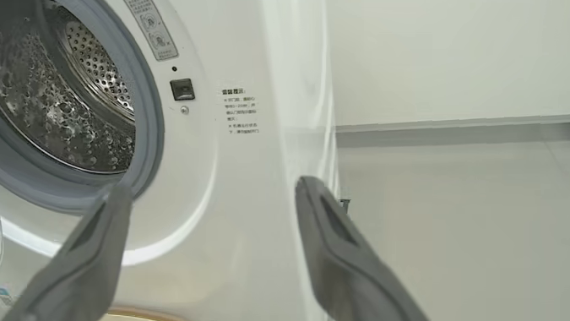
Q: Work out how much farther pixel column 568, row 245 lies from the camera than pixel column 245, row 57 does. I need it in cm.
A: 44.0 cm
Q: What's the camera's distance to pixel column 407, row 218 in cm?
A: 88.2 cm
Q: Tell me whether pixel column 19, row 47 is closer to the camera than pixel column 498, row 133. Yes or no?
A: yes
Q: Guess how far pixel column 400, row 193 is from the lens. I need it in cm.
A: 94.8 cm
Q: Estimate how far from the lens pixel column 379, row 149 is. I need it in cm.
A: 109.3 cm
